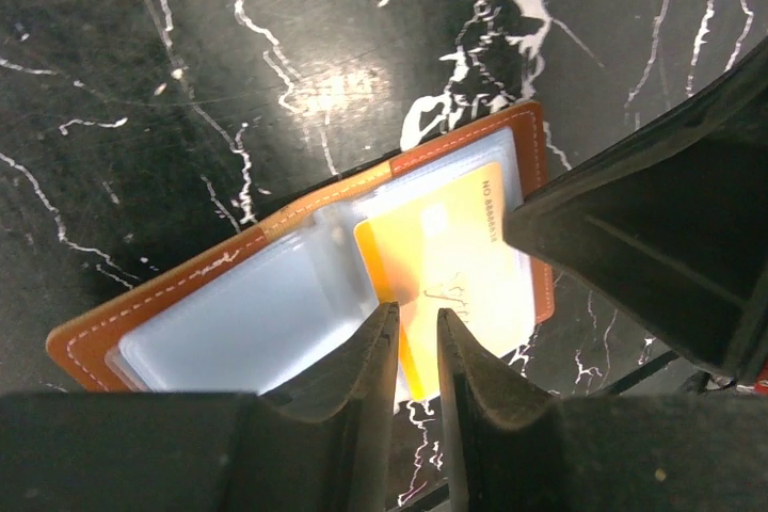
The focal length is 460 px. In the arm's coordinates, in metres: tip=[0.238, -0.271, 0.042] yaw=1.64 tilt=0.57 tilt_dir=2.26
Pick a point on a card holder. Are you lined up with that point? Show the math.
Card holder: at (243, 315)
Spot straight below the gripper: (398, 295)
Gap right in the image ≈ -0.050 m
Gap up in the image ≈ 0.006 m, ignoring height (the point only appears below the landing spot because of the viewpoint)
Image right, in the arm's axes = (cos(yaw), sin(yaw)) = (cos(1.64), sin(1.64)) = (-0.069, 0.998)
Image up, in the arm's axes = (-sin(yaw), cos(yaw)) = (-0.998, -0.069)
Move = gap right × image right + gap up × image up = -0.050 × (-0.069, 0.998) + 0.006 × (-0.998, -0.069) = (-0.003, -0.050) m
Goal = tip + move = (0.238, -0.271) + (-0.003, -0.050) = (0.235, -0.321) m
Length of the move = √((-0.003)² + (-0.050)²) = 0.050 m
Lined up (within 0.02 m)? 0.050 ≥ 0.02, so no
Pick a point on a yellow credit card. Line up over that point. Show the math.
Yellow credit card: at (442, 261)
Spot straight below the gripper: (398, 295)
Gap right in the image ≈ 0.017 m
Gap up in the image ≈ 0.009 m
Image right, in the arm's axes = (cos(yaw), sin(yaw)) = (cos(1.64), sin(1.64)) = (-0.069, 0.998)
Image up, in the arm's axes = (-sin(yaw), cos(yaw)) = (-0.998, -0.069)
Move = gap right × image right + gap up × image up = 0.017 × (-0.069, 0.998) + 0.009 × (-0.998, -0.069) = (-0.010, 0.016) m
Goal = tip + move = (0.238, -0.271) + (-0.010, 0.016) = (0.228, -0.255) m
Length of the move = √((-0.010)² + 0.016²) = 0.019 m
Lined up before moving (within 0.02 m)? 0.019 < 0.02, so yes
